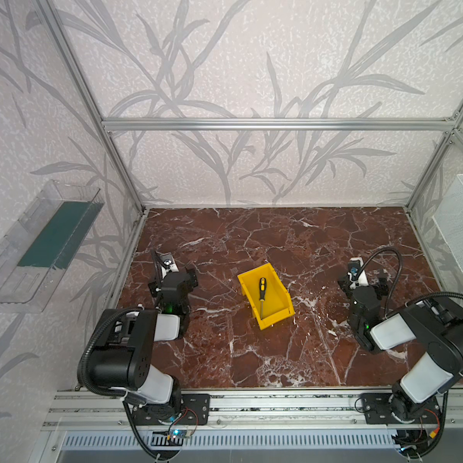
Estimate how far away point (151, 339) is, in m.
0.50
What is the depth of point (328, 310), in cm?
93.9
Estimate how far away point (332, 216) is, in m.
1.21
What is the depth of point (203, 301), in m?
0.96
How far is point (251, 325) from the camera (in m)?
0.91
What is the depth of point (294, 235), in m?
1.14
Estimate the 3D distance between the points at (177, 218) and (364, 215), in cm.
79.7
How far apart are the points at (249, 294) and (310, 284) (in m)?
0.24
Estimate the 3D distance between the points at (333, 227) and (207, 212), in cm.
53.9
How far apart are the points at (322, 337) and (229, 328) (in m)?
0.29
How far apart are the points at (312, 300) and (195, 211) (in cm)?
61.8
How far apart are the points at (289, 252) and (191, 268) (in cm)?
38.8
